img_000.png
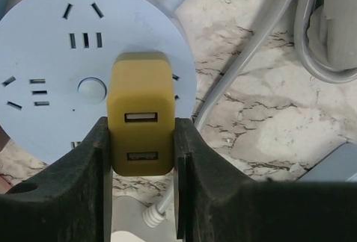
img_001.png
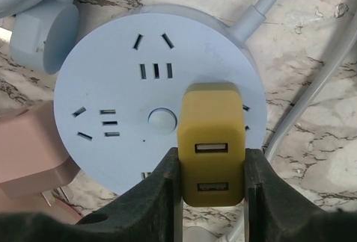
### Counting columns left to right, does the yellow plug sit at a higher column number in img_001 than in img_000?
Yes

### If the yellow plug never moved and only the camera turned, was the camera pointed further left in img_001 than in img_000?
Yes

